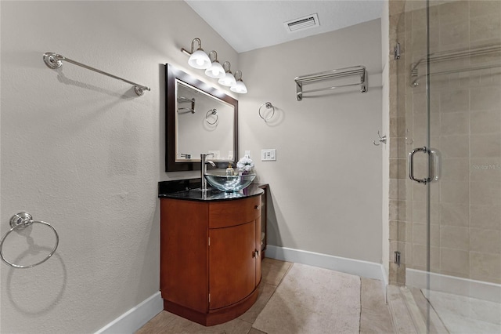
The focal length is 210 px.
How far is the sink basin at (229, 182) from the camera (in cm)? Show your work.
Edges: (204, 176), (255, 176)
Actual size: about 39.3 cm
Size in pixels = 255 - 204 = 51 px
Depth = focal length * actual size / size in pixels = 210 * 39.3 / 51 = 161.8 cm
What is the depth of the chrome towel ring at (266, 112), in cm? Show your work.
Edges: (273, 104), (260, 118)
Actual size: about 19.6 cm
Size in pixels = sqrt((273 - 260)^2 + (118 - 104)^2) = 19 px
Depth = focal length * actual size / size in pixels = 210 * 19.6 / 19 = 216.6 cm
